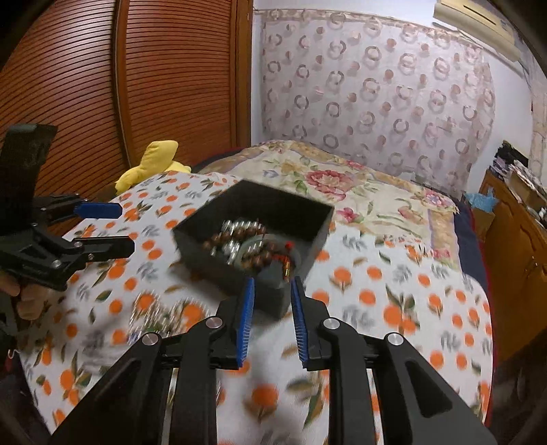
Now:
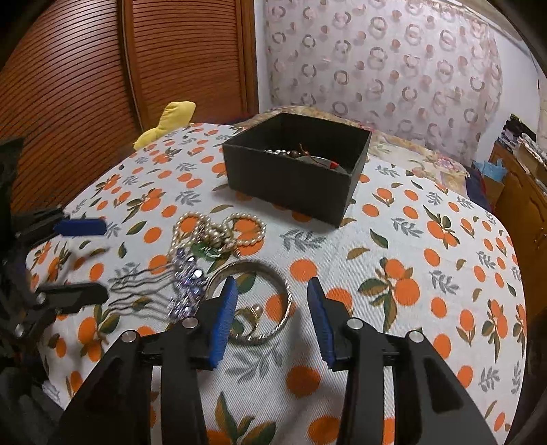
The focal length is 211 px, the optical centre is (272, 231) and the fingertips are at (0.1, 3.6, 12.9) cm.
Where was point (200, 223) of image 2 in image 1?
[154, 305]
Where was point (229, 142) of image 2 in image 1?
[179, 226]
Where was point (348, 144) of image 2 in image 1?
[312, 216]
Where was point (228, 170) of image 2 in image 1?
[182, 251]
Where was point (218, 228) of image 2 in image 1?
[167, 315]
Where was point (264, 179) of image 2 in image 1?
[209, 269]
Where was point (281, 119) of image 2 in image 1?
[240, 190]
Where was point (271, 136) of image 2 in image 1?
[231, 207]
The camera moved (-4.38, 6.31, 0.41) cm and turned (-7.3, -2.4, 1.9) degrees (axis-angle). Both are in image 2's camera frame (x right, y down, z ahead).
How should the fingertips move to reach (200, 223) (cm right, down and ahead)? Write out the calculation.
In image 1: (154, 305)
Lens distortion: too large to triangulate
Estimated depth ≈ 18.3 cm
Right of the camera ≈ -6.5 cm
Down from the camera ≈ -0.7 cm
From the fingertips = (right, down, depth) - fingertips = (-6.5, -0.7, 18.3) - (0.1, 3.6, 12.9) = (-6.6, -4.3, 5.4) cm
Would closing now pinch that exact spot? no
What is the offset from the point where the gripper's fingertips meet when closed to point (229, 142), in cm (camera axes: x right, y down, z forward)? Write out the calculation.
In image 1: (179, 226)
Lens distortion: too large to triangulate
Estimated depth ≈ 19.8 cm
Right of the camera ≈ -4.3 cm
Down from the camera ≈ -9.0 cm
From the fingertips = (right, down, depth) - fingertips = (-4.3, -9.0, 19.8) - (0.1, 3.6, 12.9) = (-4.4, -12.6, 6.9) cm
Would closing now pinch that exact spot? no
